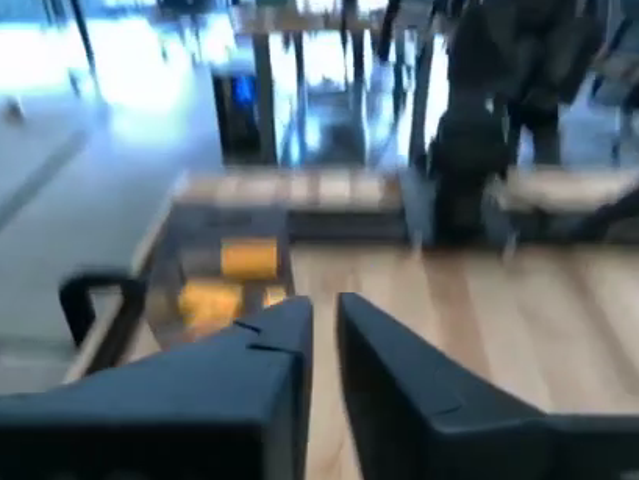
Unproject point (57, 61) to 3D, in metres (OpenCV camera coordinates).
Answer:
(-2.099, -1.425, 3.827)

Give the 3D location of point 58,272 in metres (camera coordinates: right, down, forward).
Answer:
(-1.064, 0.134, 1.976)

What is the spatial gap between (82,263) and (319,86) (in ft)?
5.323

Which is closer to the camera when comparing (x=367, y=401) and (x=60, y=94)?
(x=367, y=401)

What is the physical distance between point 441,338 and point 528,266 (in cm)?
16.4

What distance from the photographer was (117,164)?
2733 millimetres

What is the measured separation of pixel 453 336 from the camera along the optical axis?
521 millimetres

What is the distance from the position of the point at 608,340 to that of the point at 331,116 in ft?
7.466

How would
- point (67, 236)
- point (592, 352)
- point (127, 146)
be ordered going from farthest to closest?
1. point (127, 146)
2. point (67, 236)
3. point (592, 352)

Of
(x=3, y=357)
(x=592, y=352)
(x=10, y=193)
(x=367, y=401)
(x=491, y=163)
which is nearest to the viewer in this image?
(x=367, y=401)

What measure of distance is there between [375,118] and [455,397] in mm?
2654

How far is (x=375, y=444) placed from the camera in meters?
0.079

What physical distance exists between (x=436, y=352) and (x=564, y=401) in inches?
17.51

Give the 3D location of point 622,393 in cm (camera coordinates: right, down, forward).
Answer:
(26.3, 13.3, 46.5)

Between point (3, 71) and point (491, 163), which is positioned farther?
point (3, 71)

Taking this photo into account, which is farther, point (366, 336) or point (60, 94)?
point (60, 94)

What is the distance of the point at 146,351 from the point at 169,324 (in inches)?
2.04

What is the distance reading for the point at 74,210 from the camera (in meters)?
2.359

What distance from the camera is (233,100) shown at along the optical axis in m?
2.534

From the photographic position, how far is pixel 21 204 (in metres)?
2.424

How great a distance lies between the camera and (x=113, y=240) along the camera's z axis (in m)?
2.157

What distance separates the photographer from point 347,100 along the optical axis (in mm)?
2780

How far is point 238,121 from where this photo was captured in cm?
260.3
